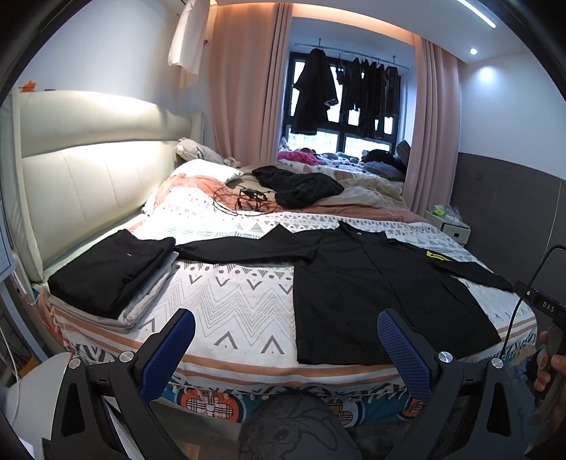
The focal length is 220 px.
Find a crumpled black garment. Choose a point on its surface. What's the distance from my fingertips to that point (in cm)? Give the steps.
Where the fingertips would meet: pixel (283, 301), depth ~ 13.1 cm
Crumpled black garment: pixel (301, 184), depth ~ 130.8 cm
Forward = object depth - fingertip depth = 130.8 - 13.1 = 117.7 cm
Right of the fingertips ~ 10.7 cm
Down from the fingertips ~ -41.3 cm
Distance = sqrt(forward**2 + right**2 + down**2) = sqrt(117.7**2 + 10.7**2 + (-41.3)**2) = 125.2 cm
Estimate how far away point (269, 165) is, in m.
1.601
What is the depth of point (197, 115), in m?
1.616
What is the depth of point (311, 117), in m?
2.017
